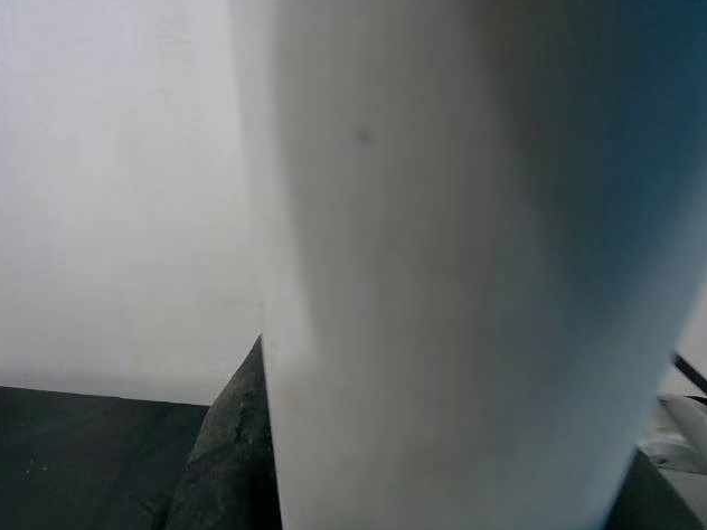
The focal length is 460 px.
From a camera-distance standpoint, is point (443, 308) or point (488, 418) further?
point (443, 308)

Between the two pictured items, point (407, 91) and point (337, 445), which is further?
point (407, 91)

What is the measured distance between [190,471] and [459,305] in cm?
6.1

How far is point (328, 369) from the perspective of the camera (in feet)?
0.327

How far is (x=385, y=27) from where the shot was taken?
4.99 inches

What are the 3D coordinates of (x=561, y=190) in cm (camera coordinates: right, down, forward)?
(4.8, -1.7, 10.4)

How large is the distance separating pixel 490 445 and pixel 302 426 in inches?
1.27

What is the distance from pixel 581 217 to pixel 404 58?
60mm

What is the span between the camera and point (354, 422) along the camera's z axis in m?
0.077

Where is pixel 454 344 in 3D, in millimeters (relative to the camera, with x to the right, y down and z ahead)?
(20, 16, 91)

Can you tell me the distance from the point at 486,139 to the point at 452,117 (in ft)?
0.034

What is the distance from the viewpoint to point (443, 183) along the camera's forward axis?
0.110m

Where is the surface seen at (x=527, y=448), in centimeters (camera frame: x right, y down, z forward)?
(2.6, 2.8, 6.8)

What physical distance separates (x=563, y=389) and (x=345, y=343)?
49 mm

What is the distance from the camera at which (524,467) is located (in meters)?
0.065

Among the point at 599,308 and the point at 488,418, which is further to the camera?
the point at 599,308

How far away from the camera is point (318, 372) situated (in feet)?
0.329

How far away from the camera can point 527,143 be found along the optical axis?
10.2 centimetres

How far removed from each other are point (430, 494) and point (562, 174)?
3.06 inches

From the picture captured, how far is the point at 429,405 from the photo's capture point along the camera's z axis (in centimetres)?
7.8

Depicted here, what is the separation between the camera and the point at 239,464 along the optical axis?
0.063m
